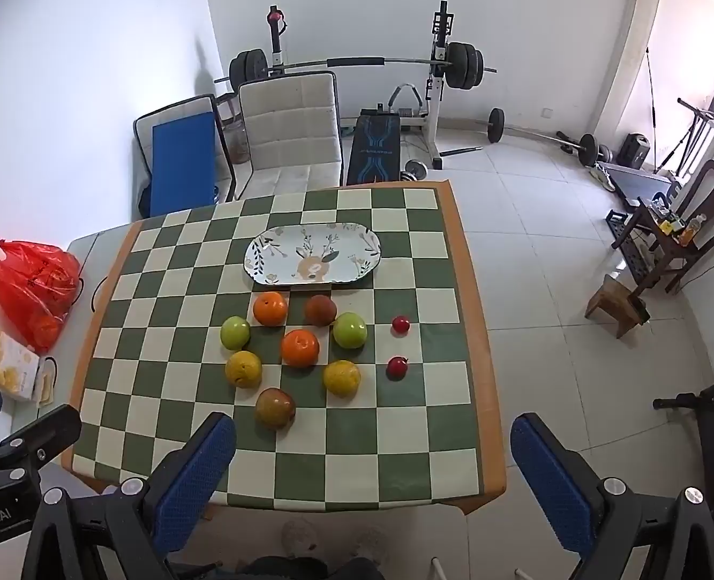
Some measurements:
Q1. Which is nearer to the camera, would you say: the surface at (282, 198) or the surface at (124, 319)?
[A] the surface at (282, 198)
[B] the surface at (124, 319)
A1. B

Q2. Please tell me the depth of the surface at (331, 353) as seen from the camera.
[A] 0.556 metres
[B] 0.298 metres
[C] 1.037 metres
A2. A

Q3. Along the viewing direction, how far away is the surface at (121, 350)?
[A] 1.178 metres
[B] 0.280 metres
[C] 2.416 metres
[D] 0.574 metres
A3. D

Q4. Which is further into the scene, the surface at (276, 296) or the surface at (588, 162)?
[A] the surface at (588, 162)
[B] the surface at (276, 296)
A4. A

